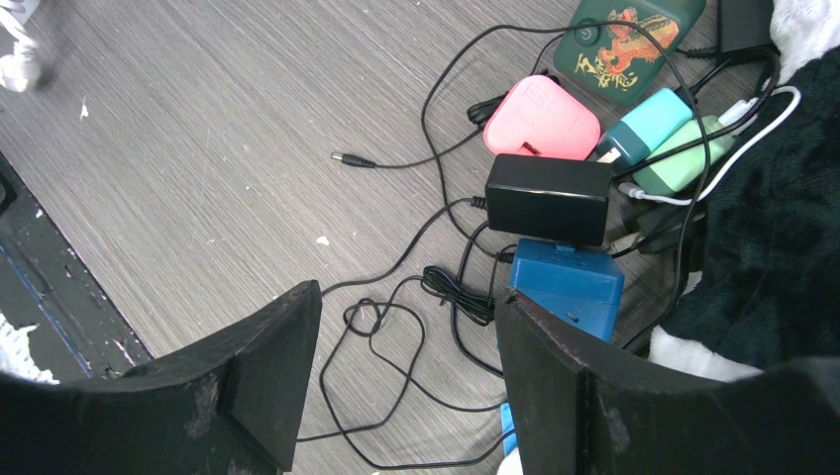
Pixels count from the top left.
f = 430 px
Would turning the camera to the right make the black adapter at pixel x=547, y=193 drift toward the edge of the frame?
no
Reading the image from its top edge downward, does the blue socket block at pixel x=570, y=277 come after the black adapter?
yes
